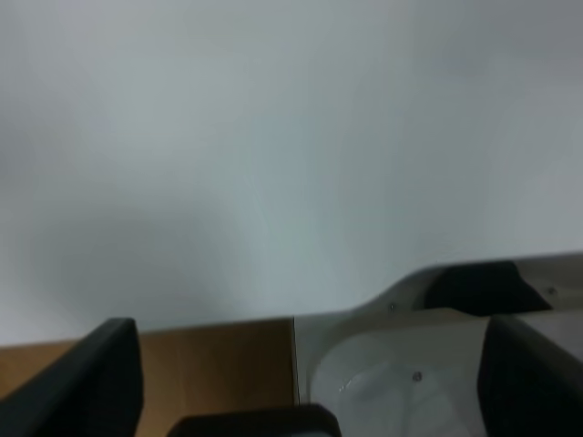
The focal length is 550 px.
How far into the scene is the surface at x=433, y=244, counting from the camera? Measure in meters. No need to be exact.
0.36 metres

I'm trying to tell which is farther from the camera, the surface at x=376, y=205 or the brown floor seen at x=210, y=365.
the brown floor seen at x=210, y=365

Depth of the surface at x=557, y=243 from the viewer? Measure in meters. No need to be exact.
0.37 metres

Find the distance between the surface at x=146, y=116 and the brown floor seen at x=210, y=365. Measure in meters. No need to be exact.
0.42 metres

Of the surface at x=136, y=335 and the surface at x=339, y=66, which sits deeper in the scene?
the surface at x=339, y=66

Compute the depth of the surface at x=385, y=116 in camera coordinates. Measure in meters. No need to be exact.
0.33 metres

